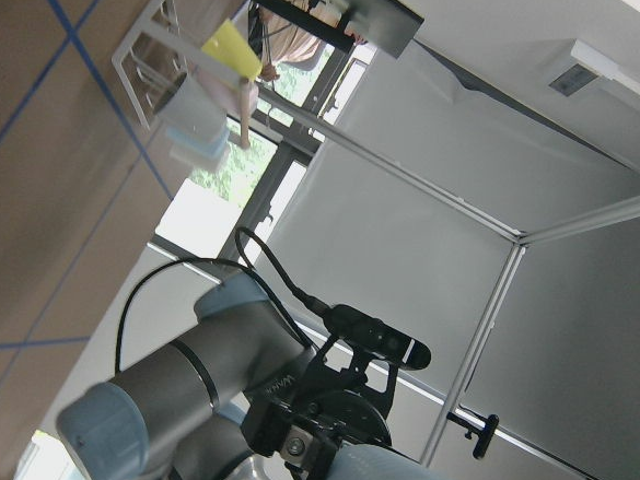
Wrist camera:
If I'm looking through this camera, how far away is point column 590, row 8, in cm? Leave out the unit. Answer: 219.7
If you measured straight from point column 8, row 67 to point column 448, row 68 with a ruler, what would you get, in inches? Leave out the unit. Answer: 113.8
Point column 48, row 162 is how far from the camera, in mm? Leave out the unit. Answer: 674
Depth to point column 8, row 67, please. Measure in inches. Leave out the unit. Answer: 20.0
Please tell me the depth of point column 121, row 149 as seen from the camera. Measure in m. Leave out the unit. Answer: 0.872
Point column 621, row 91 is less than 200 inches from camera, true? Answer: Yes.
